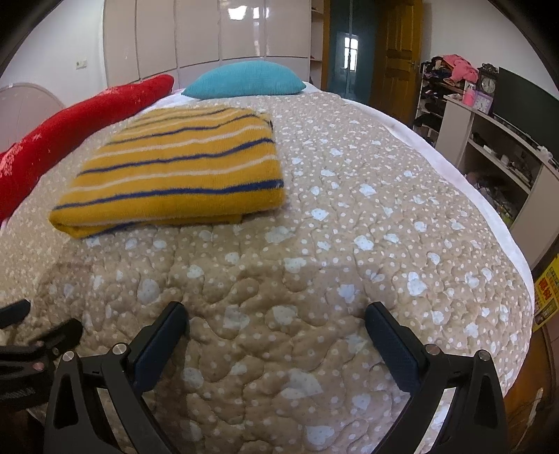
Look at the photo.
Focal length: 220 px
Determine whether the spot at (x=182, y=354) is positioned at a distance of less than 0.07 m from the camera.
Nope.
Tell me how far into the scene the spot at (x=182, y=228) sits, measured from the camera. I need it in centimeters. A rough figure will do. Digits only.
16
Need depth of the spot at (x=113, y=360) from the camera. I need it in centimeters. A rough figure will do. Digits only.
5
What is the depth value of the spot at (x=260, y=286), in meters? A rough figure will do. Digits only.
0.12
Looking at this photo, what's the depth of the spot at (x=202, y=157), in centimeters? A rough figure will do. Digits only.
16
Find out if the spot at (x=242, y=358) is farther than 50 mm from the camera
Yep.
